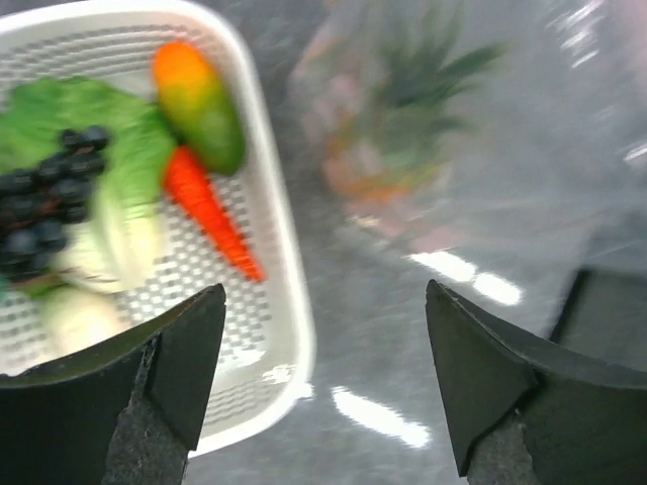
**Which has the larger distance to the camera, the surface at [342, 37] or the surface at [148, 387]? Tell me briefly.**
Probably the surface at [342, 37].

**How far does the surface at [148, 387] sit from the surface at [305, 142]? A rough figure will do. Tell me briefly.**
About 14 inches, straight-line.

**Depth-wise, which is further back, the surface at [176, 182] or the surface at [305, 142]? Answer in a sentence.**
It's the surface at [305, 142].

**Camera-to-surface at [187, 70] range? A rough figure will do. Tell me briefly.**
About 13 inches from the camera.

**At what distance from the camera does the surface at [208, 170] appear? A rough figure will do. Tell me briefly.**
Roughly 15 inches from the viewpoint.

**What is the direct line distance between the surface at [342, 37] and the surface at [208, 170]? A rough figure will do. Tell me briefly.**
Around 8 inches.

